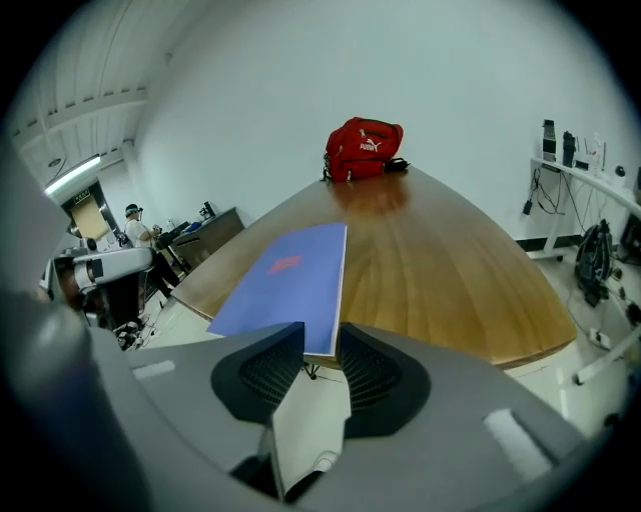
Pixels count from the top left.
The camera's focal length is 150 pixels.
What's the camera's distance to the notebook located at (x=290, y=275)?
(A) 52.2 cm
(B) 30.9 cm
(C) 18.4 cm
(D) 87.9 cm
C
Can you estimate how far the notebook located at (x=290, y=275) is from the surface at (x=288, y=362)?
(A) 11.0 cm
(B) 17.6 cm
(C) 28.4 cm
A
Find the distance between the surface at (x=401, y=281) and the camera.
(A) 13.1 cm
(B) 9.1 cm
A
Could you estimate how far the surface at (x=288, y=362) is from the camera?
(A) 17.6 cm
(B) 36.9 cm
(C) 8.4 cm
C
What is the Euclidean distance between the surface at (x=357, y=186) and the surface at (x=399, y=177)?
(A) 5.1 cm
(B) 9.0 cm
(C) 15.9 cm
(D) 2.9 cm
C
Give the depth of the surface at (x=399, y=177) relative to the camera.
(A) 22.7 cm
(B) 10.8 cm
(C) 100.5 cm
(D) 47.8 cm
D
